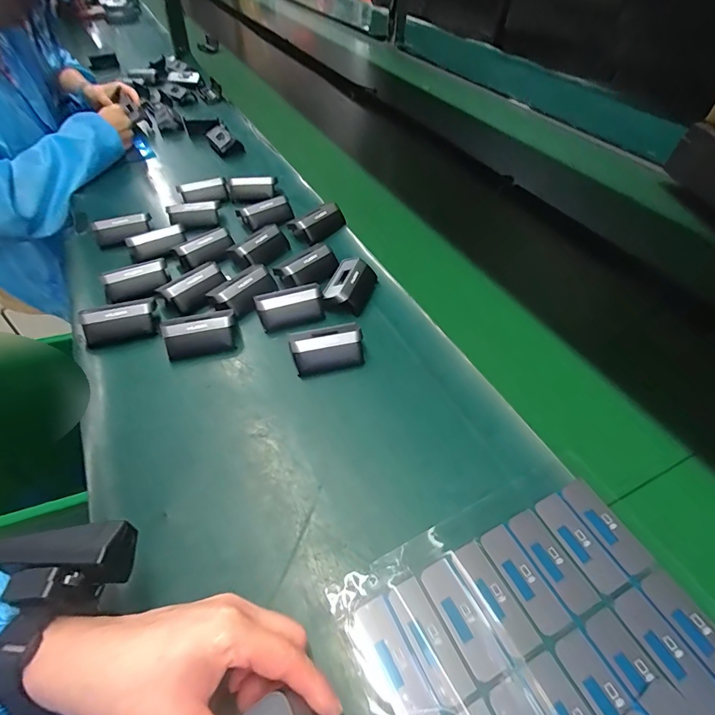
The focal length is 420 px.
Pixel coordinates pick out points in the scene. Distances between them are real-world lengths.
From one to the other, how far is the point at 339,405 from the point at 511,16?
1598 mm

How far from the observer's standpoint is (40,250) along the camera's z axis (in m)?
0.731

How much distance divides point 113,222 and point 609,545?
25.97 inches

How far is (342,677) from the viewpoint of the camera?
0.848 feet

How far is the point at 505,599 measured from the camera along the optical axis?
0.939 ft

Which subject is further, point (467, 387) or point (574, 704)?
point (467, 387)

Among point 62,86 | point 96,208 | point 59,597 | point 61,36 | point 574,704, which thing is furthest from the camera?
point 61,36

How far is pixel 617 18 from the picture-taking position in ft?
3.687

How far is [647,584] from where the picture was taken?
28.9 centimetres

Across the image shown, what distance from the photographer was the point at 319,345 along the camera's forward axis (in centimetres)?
41.4

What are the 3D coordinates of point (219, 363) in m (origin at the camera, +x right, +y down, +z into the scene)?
(-0.142, 0.006, 0.431)

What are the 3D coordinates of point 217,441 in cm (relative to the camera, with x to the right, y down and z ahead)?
(-12.4, 7.4, 37.0)

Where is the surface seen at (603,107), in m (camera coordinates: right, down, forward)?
(0.616, -0.629, 1.053)

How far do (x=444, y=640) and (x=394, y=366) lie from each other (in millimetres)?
230

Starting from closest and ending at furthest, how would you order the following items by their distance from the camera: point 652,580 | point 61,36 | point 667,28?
point 652,580
point 667,28
point 61,36

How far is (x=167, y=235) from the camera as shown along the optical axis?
0.556 meters

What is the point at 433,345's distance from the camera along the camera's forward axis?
44.1 cm

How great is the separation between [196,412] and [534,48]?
62.51 inches

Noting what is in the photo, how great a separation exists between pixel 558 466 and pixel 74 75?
4.029ft

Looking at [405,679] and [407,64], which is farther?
[407,64]

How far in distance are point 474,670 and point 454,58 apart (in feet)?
5.116

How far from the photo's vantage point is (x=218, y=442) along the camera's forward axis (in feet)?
1.213

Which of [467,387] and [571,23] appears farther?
[571,23]
